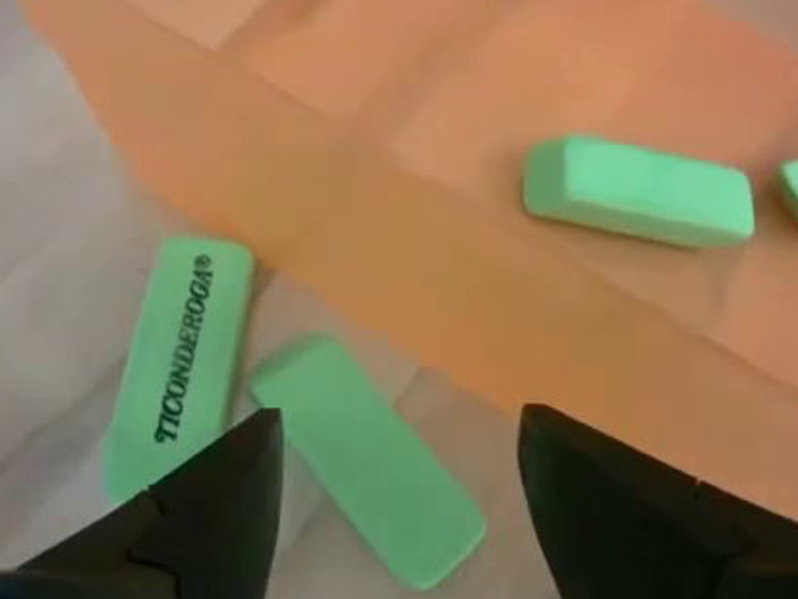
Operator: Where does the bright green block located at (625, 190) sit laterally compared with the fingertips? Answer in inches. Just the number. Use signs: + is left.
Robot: -2.4
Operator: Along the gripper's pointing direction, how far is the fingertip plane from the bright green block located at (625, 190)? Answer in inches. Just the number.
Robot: 2.8
